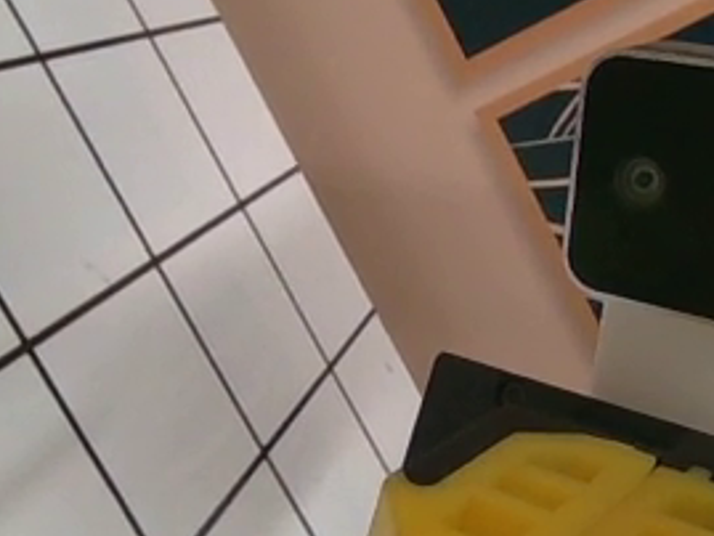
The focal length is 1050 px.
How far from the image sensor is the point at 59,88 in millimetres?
458

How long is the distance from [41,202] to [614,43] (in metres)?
0.37

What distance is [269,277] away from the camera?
0.56 meters

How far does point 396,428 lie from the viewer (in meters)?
0.62

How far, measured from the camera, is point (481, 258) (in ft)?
2.27

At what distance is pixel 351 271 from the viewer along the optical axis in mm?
649

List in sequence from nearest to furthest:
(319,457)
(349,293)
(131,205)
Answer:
(131,205) < (319,457) < (349,293)

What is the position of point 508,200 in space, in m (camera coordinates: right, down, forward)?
(0.098, -0.044, 0.675)

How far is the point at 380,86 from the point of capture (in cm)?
67.5

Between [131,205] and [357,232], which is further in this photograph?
[357,232]

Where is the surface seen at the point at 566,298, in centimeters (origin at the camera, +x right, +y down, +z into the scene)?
(13.8, 2.0, 68.4)

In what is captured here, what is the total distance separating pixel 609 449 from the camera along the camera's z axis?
0.15 meters

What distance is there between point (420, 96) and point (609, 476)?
0.55 m

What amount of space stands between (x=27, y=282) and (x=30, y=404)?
0.05 meters

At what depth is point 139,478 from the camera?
402mm

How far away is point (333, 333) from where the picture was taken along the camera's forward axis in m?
0.59

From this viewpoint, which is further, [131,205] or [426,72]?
[426,72]

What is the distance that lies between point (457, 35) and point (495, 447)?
0.53m

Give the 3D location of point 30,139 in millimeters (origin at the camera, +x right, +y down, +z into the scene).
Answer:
(-130, -52, 428)

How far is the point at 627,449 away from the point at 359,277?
543 mm

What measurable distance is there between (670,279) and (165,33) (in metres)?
0.45

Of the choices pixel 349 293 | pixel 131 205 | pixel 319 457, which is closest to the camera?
pixel 131 205
